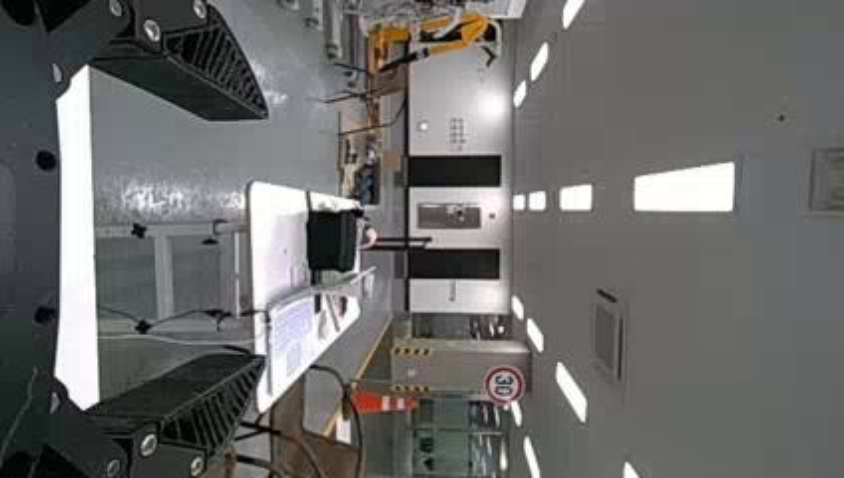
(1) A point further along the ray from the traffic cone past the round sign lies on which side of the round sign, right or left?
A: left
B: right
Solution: B
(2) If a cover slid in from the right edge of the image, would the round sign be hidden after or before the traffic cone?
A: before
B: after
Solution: A
